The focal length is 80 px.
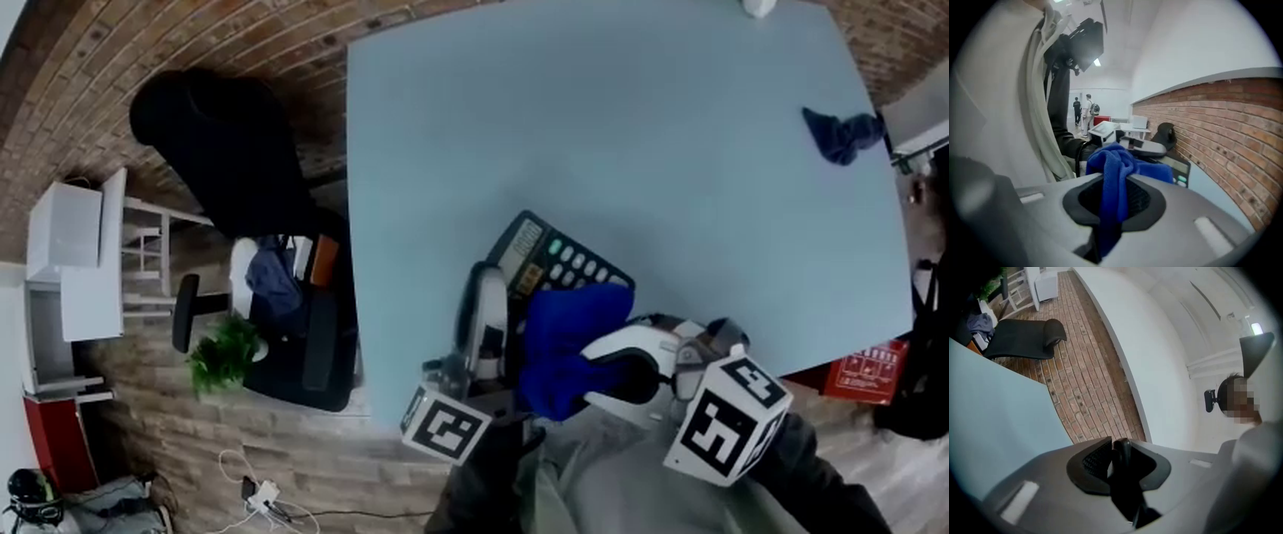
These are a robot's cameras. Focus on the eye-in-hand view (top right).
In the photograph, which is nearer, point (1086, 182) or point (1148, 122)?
point (1086, 182)

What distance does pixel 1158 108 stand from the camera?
125.1cm

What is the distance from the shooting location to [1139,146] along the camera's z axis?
0.159 metres

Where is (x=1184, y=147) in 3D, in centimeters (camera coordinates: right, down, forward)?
(68.9, 13.7, 65.5)

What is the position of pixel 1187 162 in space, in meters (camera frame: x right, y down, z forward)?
(0.158, 0.065, 0.136)

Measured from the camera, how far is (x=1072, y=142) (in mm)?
203

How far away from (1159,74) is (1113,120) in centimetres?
296.0

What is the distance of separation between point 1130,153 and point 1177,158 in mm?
110

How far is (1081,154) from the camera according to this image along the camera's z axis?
178 mm

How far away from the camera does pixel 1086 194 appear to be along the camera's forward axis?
6.1cm

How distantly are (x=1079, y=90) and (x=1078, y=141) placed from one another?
15.294 feet

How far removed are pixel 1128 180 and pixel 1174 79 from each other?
101.3cm

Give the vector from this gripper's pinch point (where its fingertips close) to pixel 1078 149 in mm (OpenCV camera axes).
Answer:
(-88, -13, 77)

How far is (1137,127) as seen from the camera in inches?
66.22

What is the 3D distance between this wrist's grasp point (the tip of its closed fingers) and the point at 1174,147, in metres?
1.000

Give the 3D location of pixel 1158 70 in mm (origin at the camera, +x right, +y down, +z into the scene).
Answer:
(637, -951, 905)

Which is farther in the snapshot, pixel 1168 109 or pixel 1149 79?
pixel 1149 79

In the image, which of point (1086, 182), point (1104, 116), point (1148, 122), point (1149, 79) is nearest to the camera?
point (1086, 182)

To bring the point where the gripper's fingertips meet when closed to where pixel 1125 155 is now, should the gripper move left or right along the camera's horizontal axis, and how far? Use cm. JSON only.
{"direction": "right", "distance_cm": 2.0}

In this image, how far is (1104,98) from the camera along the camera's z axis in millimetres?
3712

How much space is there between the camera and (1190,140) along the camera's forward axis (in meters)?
0.589

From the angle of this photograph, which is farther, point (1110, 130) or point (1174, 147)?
point (1174, 147)

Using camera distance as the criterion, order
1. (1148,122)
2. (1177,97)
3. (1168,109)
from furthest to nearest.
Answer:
(1148,122), (1168,109), (1177,97)

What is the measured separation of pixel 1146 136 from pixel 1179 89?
115.7cm

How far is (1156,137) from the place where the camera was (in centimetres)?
103.4

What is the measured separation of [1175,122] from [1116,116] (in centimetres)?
315.3

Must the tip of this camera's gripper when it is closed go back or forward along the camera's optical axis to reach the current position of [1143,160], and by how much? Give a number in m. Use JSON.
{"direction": "forward", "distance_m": 0.055}
